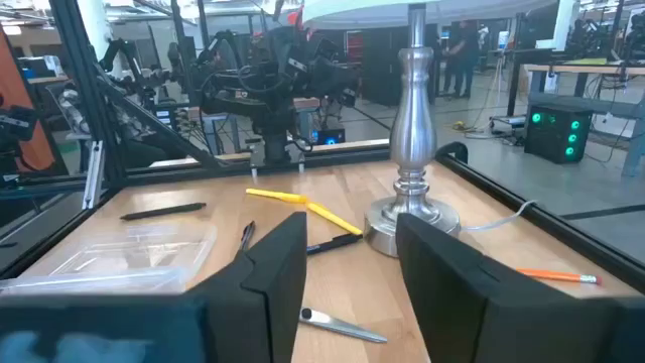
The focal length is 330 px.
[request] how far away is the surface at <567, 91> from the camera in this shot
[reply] Its depth is about 347.6 centimeters.
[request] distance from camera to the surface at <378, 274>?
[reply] Around 38.0 centimeters.
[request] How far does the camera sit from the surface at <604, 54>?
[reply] 297.0 centimeters or so.
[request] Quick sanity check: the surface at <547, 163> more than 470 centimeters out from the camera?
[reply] no
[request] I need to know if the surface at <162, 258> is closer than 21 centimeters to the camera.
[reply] no
